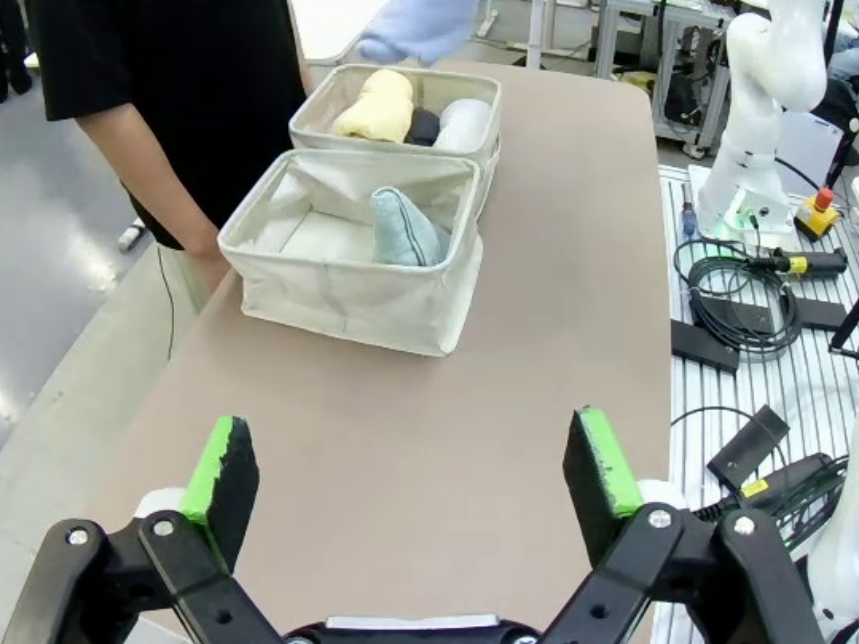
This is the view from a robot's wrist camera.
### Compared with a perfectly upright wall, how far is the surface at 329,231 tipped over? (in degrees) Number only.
90

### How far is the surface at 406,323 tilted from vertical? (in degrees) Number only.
1

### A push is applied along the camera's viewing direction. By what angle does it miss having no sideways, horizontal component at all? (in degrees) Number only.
40

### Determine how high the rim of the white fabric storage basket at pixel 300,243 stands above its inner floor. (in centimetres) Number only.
12.4

